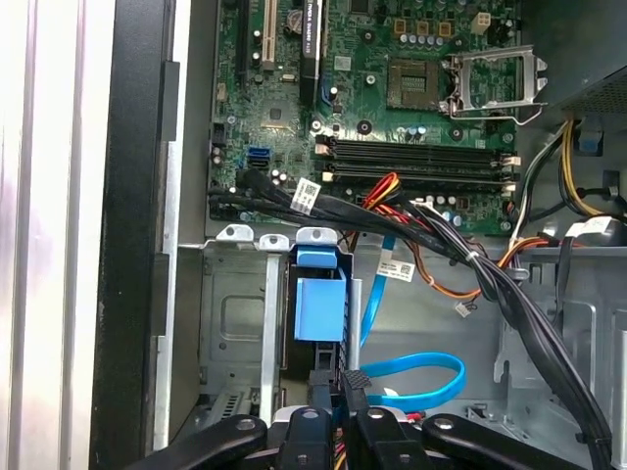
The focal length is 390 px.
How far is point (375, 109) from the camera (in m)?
0.311
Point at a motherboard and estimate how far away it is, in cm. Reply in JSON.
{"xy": [336, 92], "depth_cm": 30.0}
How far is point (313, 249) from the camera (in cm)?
16.7
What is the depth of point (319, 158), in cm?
30.2
